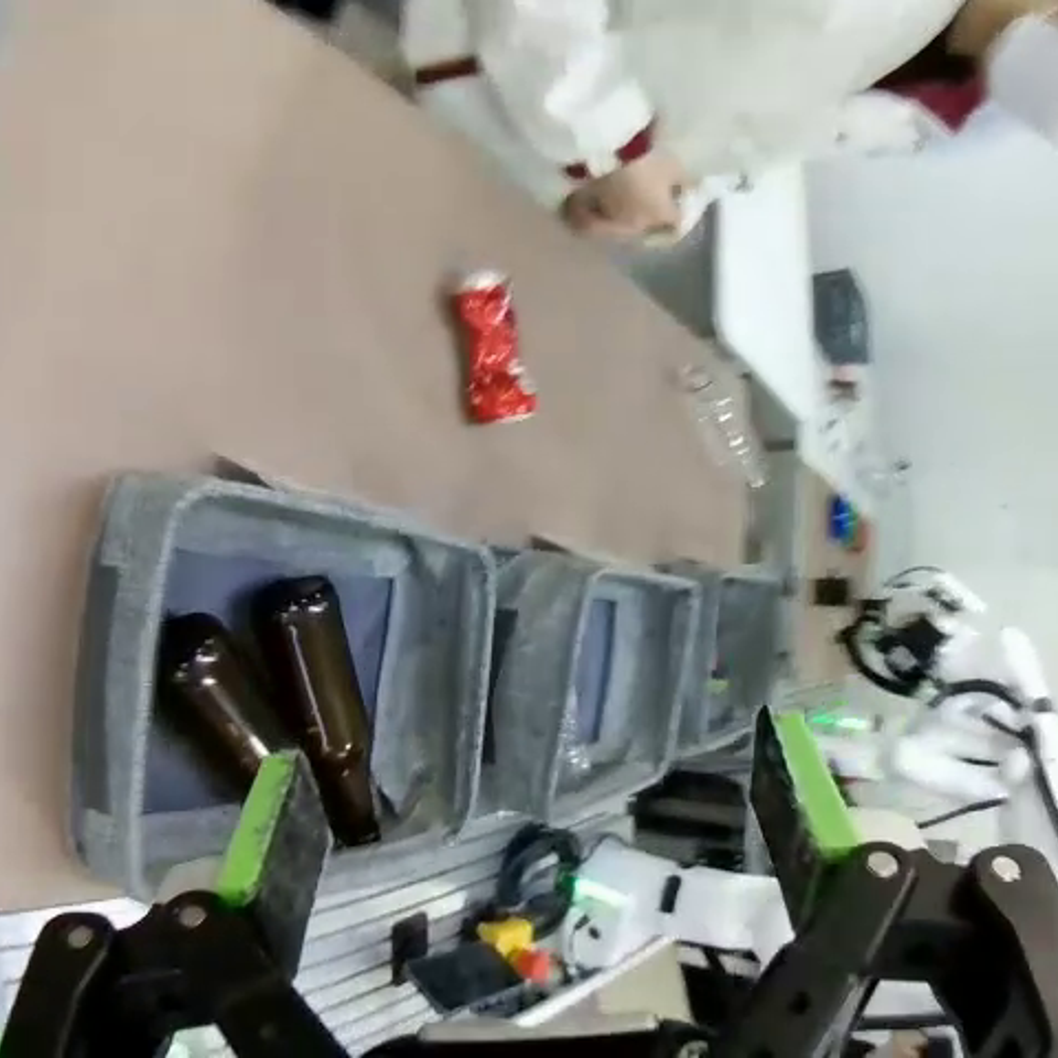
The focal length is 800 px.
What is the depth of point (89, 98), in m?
0.370
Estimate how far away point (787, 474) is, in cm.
196.6
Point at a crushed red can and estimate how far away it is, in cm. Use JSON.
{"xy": [501, 395], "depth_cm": 65.1}
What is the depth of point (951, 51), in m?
0.603
